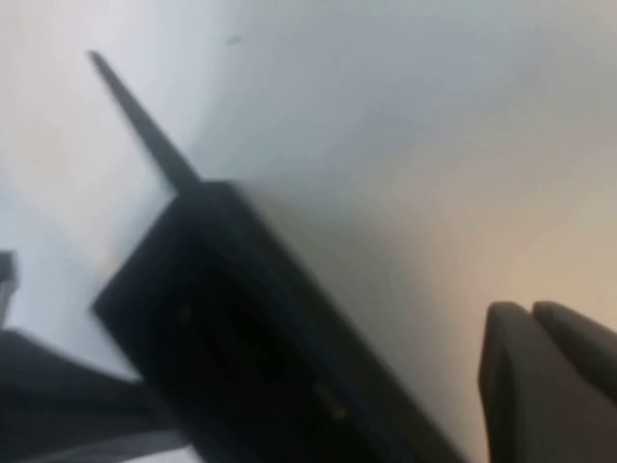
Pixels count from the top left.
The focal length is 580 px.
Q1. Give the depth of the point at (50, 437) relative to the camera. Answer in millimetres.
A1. 202 millimetres

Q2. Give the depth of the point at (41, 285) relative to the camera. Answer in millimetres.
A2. 308 millimetres

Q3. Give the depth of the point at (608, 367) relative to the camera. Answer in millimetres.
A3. 88 millimetres

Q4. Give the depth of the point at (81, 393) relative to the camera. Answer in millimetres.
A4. 216 millimetres

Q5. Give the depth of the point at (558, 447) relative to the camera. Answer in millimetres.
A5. 63 millimetres

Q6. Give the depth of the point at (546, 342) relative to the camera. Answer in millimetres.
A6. 96 millimetres

